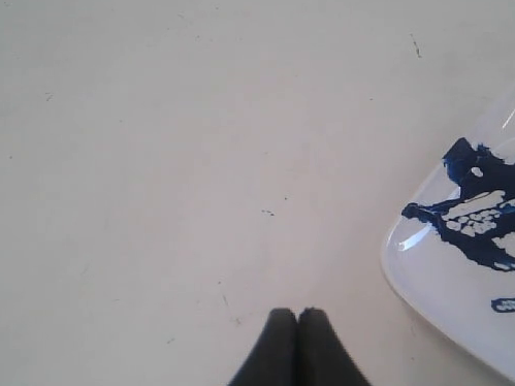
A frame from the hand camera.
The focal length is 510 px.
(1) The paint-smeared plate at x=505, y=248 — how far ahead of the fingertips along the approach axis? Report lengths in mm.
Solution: 158 millimetres
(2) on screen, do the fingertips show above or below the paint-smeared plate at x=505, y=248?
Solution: below
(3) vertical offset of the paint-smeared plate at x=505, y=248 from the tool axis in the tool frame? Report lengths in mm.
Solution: down by 48 millimetres
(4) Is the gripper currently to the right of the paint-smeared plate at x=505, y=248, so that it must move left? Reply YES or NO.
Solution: NO
